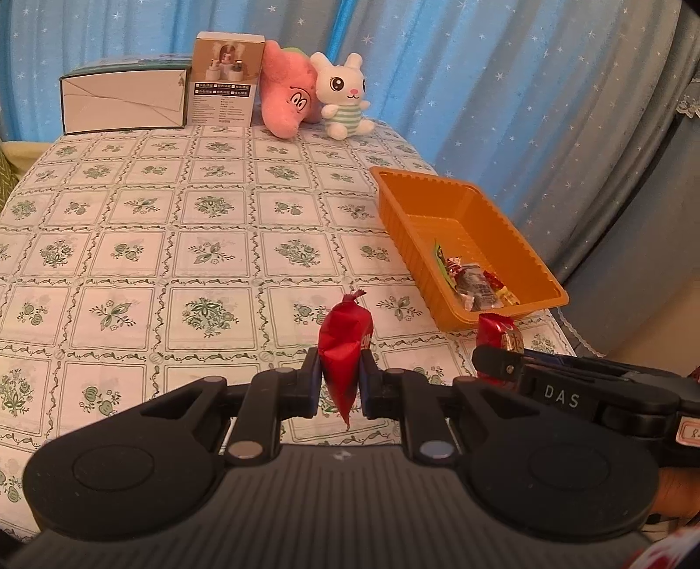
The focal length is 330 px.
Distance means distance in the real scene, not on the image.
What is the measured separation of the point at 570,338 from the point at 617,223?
0.513 meters

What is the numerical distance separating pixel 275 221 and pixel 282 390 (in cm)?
34.9

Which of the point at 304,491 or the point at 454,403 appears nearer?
the point at 304,491

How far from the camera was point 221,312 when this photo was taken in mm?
303

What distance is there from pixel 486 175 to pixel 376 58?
1.862 feet

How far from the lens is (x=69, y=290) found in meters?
0.258

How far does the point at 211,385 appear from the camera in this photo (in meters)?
0.087

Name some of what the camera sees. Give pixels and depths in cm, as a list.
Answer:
- white bunny plush (344,94): 58.3 cm
- tan product box (225,81): 51.9 cm
- white flat carton (122,102): 45.3 cm
- floral green-and-white tablecloth (174,244): 34.4 cm
- pink plush (287,99): 57.9 cm

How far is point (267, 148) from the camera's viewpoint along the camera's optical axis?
0.548 metres

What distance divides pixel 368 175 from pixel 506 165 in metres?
0.732

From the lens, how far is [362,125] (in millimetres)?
657

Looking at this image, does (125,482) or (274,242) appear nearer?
(125,482)

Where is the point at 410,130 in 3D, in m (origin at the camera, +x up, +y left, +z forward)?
(0.455, -0.216, 0.933)

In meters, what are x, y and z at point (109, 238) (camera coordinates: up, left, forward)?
(0.046, 0.278, 0.319)

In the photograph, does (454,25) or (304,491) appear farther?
(454,25)

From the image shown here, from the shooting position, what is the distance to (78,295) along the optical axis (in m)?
0.258

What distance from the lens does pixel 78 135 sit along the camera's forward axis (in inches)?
17.65

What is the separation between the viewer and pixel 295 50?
57.7cm
